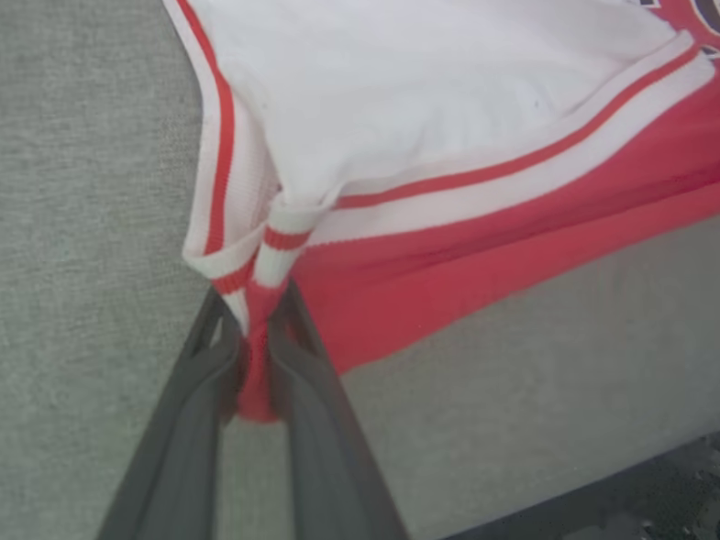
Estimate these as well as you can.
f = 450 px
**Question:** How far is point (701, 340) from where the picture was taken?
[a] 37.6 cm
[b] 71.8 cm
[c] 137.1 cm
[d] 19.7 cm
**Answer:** [d]

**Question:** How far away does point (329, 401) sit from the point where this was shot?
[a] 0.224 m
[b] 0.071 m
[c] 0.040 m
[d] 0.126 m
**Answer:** [b]

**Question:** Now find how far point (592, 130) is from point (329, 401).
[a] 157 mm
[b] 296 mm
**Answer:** [a]

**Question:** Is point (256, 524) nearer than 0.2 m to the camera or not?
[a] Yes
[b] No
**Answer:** [a]

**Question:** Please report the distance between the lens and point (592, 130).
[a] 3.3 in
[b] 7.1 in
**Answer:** [b]

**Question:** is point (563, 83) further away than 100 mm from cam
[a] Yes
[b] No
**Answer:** [a]

